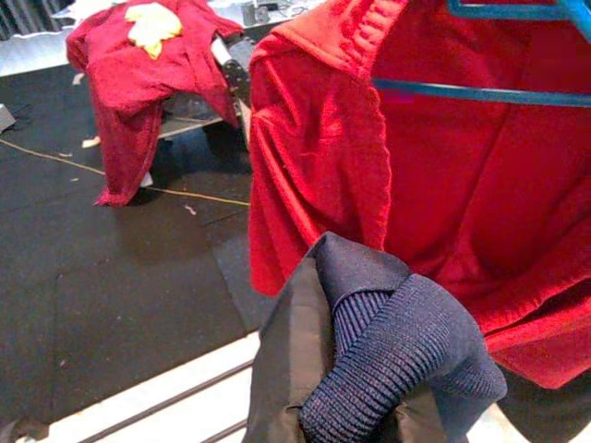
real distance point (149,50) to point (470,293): 1102 millimeters.
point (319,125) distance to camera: 282 millimeters.
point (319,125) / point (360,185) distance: 55 millimeters.
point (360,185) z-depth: 296 millimeters.
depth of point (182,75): 1081 millimeters.
